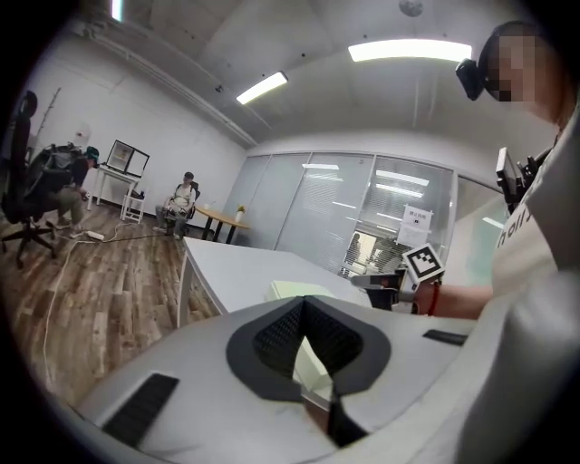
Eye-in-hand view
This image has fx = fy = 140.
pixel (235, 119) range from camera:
8.7 feet.
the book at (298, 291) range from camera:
1.3 feet.
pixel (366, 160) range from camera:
5.5 feet.
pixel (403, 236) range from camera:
4.1 feet.
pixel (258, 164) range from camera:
9.4 feet.
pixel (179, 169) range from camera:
7.2 feet.
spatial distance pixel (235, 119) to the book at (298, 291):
13.0 feet.
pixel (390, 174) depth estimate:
4.8 feet.
